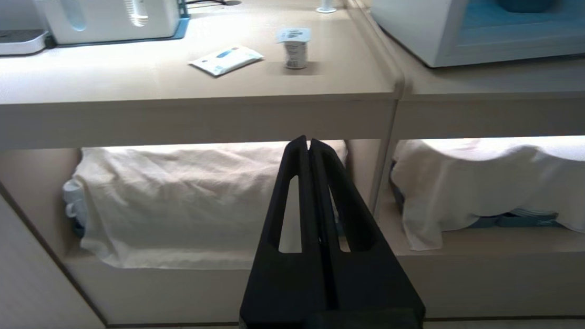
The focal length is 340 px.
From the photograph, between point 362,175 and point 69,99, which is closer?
point 69,99

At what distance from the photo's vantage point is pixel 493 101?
613mm

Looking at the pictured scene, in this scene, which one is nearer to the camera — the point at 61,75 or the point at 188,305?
the point at 61,75

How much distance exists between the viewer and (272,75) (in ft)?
2.135

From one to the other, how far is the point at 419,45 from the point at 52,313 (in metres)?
1.295

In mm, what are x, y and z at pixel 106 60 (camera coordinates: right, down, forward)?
(-403, -226, 720)

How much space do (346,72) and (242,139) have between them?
23.4 centimetres

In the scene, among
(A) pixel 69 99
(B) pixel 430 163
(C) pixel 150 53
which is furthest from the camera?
(B) pixel 430 163

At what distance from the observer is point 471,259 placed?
3.142 feet

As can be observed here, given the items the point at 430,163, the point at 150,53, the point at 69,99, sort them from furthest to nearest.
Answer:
the point at 430,163, the point at 150,53, the point at 69,99

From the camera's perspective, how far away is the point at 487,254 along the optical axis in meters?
0.947

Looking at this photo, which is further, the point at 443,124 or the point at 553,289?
the point at 553,289

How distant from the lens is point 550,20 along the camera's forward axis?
2.340 ft

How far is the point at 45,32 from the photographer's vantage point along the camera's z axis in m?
0.780

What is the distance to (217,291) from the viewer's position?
100.9 centimetres

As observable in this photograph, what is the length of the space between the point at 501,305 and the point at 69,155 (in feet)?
4.641

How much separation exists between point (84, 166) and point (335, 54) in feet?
2.427

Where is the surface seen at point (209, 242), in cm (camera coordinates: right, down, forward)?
(-23.0, 21.3, 92.9)

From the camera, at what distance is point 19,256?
0.849 meters

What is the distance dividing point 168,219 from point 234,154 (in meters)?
0.253

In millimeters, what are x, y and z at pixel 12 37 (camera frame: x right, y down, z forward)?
(-652, -297, 762)

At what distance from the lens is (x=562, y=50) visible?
2.194 feet

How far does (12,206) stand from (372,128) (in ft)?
2.634
